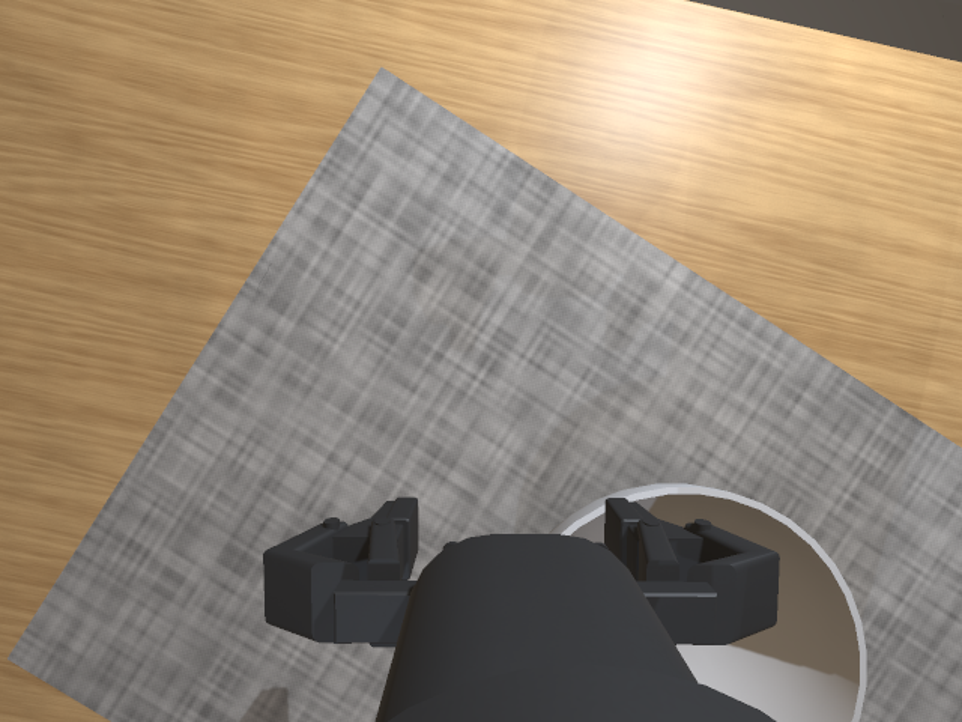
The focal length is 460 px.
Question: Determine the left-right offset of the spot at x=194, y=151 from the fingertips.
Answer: left by 0.168 m

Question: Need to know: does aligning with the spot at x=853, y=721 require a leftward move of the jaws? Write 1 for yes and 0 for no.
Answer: 0

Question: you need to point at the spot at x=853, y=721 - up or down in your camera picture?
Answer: down

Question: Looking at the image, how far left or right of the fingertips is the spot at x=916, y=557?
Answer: right by 0.238 m

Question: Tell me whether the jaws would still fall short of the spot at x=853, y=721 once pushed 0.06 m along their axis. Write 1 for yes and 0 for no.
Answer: 0

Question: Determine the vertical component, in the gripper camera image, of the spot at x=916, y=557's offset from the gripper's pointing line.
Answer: down by 0.061 m

